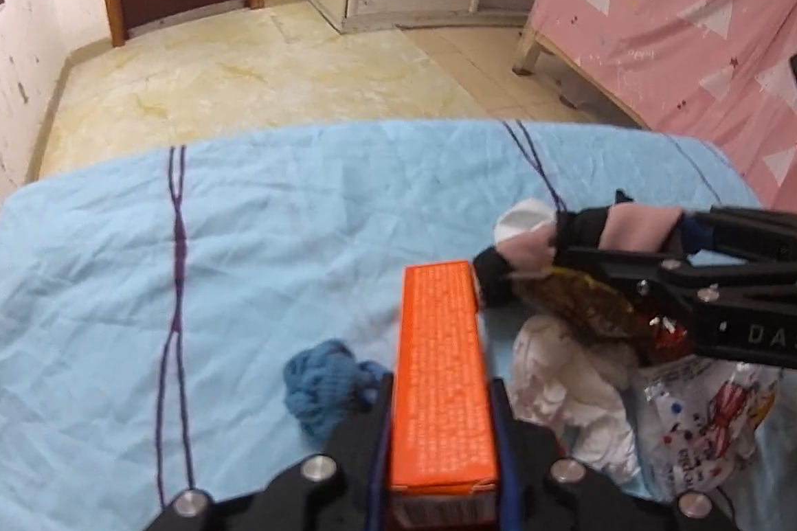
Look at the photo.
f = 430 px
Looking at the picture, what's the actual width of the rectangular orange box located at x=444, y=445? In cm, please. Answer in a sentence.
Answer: A gripper closing on the rectangular orange box located at x=444, y=445 needs an opening of about 2.3 cm.
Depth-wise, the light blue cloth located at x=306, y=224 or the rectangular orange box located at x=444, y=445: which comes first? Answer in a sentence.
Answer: Looking at the light blue cloth located at x=306, y=224 and the rectangular orange box located at x=444, y=445, the camera sits closer to the rectangular orange box.
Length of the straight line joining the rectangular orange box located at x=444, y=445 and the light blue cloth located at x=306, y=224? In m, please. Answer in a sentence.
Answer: The actual distance between the rectangular orange box located at x=444, y=445 and the light blue cloth located at x=306, y=224 is close to 0.130 m.
